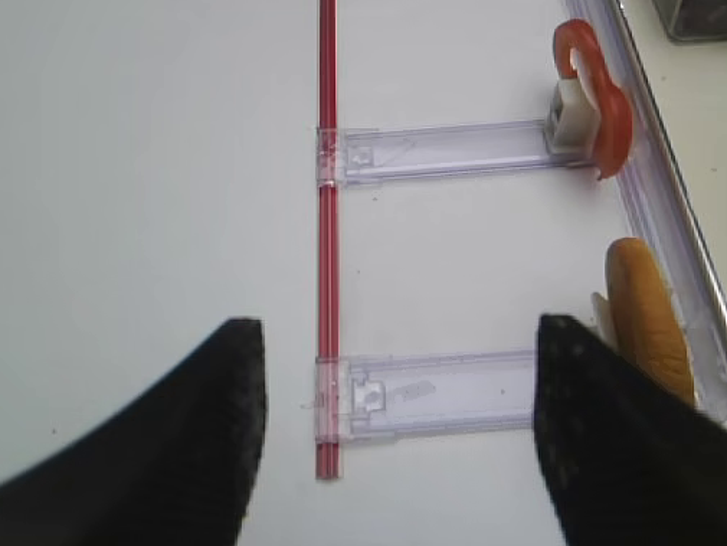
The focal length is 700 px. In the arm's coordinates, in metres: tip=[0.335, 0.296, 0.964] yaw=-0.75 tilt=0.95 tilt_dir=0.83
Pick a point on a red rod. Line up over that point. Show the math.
Red rod: pixel (326, 179)
Spot straight below the gripper: (403, 543)
Error right in the image: about -0.040 m
Error up in the image: about 0.188 m
Image right, in the arm's axes = (cos(yaw), sin(yaw)) = (cos(-0.75), sin(-0.75)) = (0.732, -0.682)
Image up, in the arm's axes = (-sin(yaw), cos(yaw)) = (0.682, 0.732)
Move = error right * image right + error up * image up = -0.040 * (0.732, -0.682) + 0.188 * (0.682, 0.732) = (0.099, 0.165) m
New position = tip + move = (0.335, 0.296) + (0.099, 0.165) = (0.434, 0.461) m
Length of the move = sqrt(0.099^2 + 0.165^2) = 0.192 m
Lined up already (within 0.02 m)? 0.192 >= 0.02, so no
